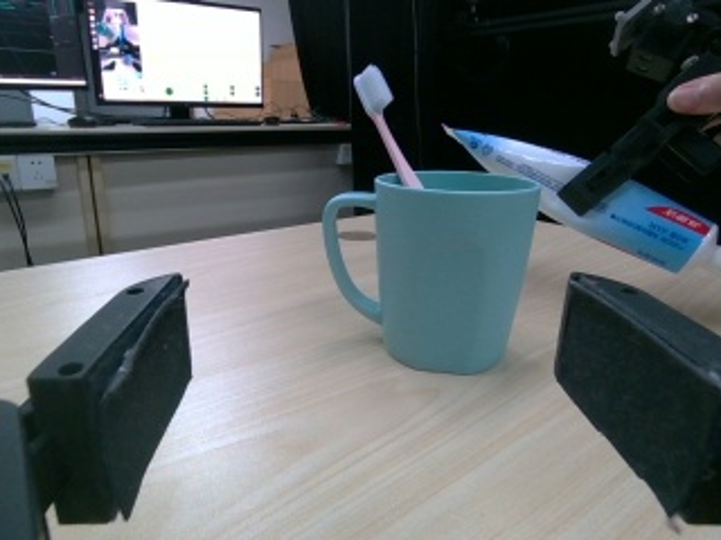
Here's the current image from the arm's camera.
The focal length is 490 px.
The estimated depth of the tube at (611, 203) from the camera is 0.33 m.
From where the picture was taken, pixel (402, 73) is about 1.39 m away.
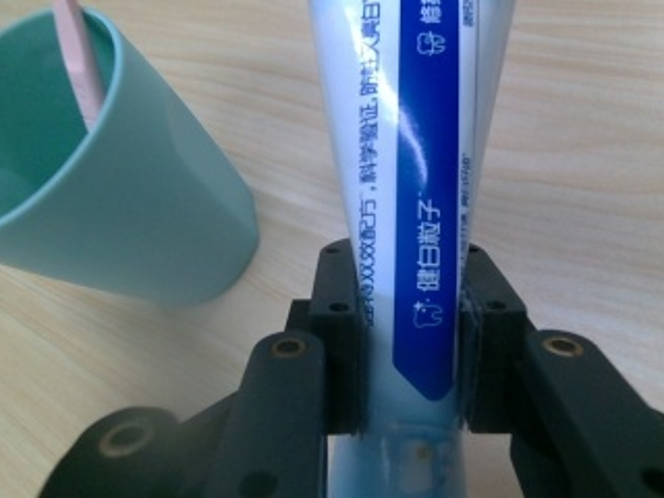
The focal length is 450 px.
The estimated depth of pixel (523, 416) from the camera is 0.07 m.
From where the picture was taken, the mug at (75, 177) is about 0.12 m away.
